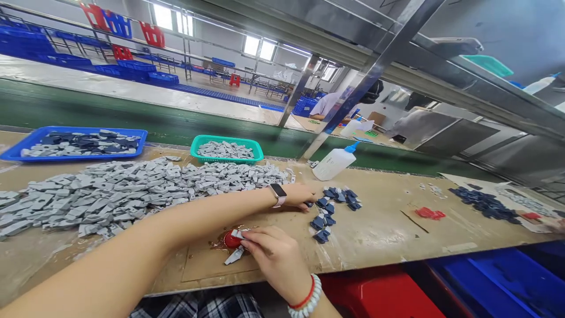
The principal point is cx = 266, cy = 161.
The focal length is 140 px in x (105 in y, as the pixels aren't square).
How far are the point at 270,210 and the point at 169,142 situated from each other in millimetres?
450

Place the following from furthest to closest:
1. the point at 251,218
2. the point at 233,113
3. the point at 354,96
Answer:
the point at 233,113
the point at 354,96
the point at 251,218

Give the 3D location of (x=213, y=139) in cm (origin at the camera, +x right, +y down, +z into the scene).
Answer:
(-18.8, -10.4, 49.7)

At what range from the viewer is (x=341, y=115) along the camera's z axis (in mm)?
416

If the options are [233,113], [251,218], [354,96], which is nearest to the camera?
[251,218]

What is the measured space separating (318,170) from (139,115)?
0.84 metres

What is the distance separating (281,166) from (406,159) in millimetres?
1859

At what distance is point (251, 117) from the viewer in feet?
2.92

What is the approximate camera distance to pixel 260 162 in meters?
0.51

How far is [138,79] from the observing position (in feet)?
9.38

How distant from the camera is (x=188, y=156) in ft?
1.46

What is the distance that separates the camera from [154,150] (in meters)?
0.43

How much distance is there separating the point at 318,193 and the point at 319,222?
127 mm

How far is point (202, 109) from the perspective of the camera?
0.80m

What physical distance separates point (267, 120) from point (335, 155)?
0.60 metres

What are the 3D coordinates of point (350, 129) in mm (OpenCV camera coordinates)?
(641, -325, 1080)

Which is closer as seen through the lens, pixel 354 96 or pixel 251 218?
pixel 251 218

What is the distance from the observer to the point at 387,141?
1.39 m

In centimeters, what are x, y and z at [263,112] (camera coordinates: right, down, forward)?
(-2.4, -50.2, 108.2)

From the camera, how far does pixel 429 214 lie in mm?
506

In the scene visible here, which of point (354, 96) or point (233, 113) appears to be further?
point (233, 113)

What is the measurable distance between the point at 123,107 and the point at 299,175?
874 millimetres
